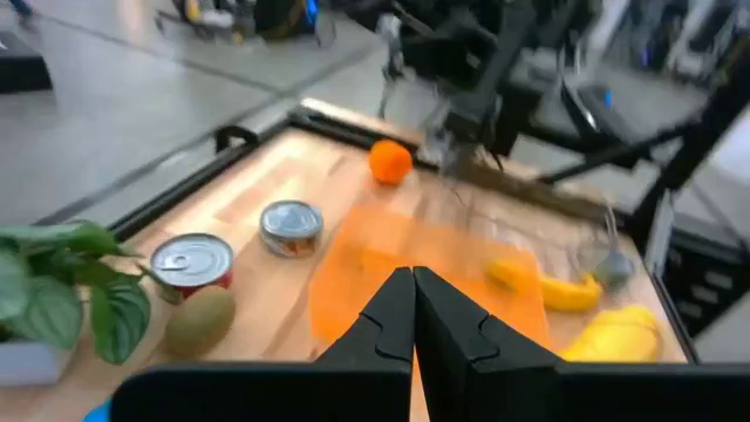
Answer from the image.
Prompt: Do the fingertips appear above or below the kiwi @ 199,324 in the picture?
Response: Above.

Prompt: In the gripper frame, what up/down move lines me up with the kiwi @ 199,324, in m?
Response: Down: 0.160 meters.

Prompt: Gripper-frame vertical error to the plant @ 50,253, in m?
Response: Down: 0.076 meters.

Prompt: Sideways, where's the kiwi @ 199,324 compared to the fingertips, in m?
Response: Left: 0.177 meters.

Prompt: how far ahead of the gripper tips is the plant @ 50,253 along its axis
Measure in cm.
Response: Around 17.3 centimeters.

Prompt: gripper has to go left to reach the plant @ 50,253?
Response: Yes.

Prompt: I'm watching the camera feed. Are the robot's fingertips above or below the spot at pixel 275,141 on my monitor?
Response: Below.

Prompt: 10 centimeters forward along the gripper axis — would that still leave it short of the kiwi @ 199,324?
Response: Yes.

